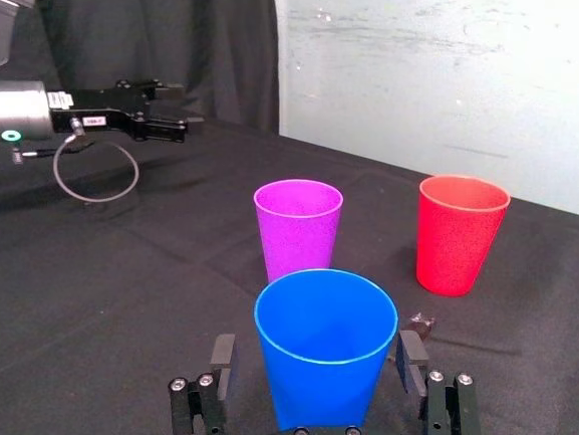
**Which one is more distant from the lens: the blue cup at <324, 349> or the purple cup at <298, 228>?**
The purple cup is more distant.

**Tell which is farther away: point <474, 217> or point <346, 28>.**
Point <346, 28> is further.

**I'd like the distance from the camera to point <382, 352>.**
The depth is 16.6cm.

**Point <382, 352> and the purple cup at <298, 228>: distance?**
Roughly 11.4cm in a straight line.

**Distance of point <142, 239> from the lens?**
That's 38.7cm.

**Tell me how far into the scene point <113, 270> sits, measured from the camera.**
34.2cm or so.

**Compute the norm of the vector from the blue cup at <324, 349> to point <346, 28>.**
About 80.4cm apart.

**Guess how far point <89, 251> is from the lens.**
Depth: 36.8cm.

